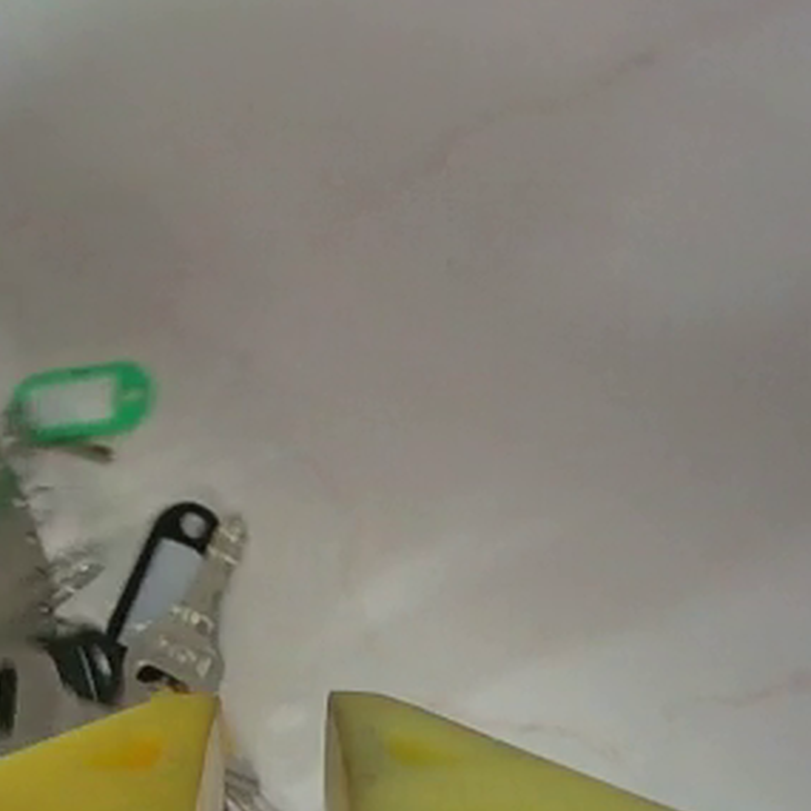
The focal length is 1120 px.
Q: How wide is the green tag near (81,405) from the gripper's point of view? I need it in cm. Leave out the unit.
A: 2.4
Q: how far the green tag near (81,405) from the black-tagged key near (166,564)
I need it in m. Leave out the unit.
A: 0.060
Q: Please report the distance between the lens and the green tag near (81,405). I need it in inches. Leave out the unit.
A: 13.3
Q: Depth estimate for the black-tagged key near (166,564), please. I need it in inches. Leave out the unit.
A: 11.9
